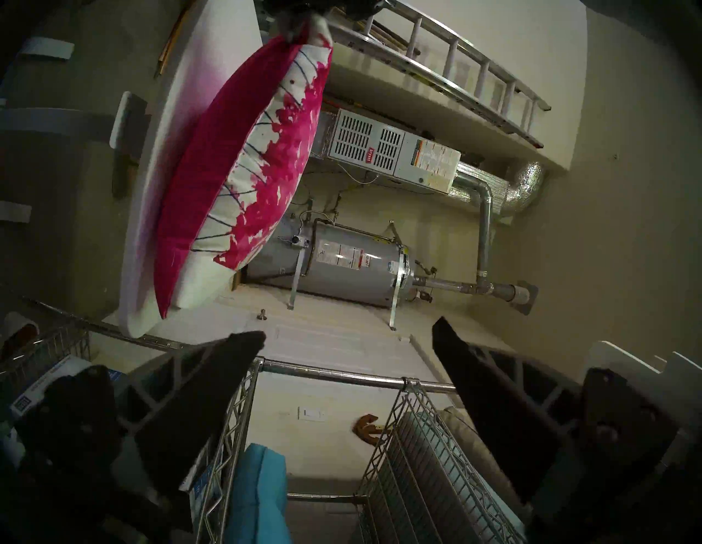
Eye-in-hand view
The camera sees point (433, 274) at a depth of 2.87 metres.
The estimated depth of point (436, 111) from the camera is 1.98 metres.
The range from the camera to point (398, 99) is 1.97 metres.
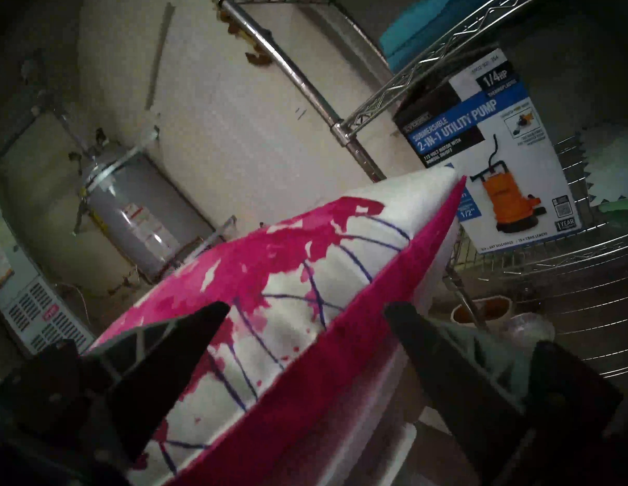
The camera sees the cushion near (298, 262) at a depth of 0.16 metres.
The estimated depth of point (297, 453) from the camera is 0.18 metres.
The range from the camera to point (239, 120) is 1.24 metres.
